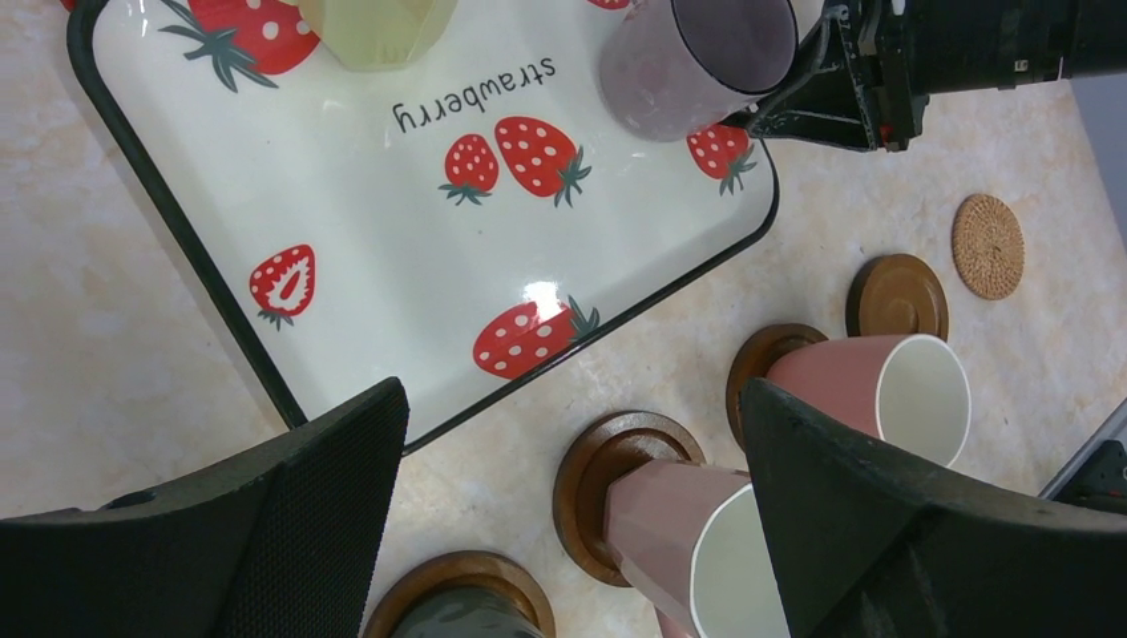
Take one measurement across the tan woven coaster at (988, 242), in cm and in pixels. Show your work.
True size ≈ 9.7 cm
Edge pixels: (988, 196), (988, 298)
Size in the image = 298 - 196 = 102 px
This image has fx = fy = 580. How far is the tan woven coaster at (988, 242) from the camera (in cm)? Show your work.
Distance = focal length × true size / size in the image = 580 × 9.7 / 102 = 55.2 cm
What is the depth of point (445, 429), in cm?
31.2
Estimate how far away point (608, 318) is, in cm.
36.5
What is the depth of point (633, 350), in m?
0.379
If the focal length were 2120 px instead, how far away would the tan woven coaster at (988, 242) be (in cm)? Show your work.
Distance = focal length × true size / size in the image = 2120 × 9.7 / 102 = 201.6 cm
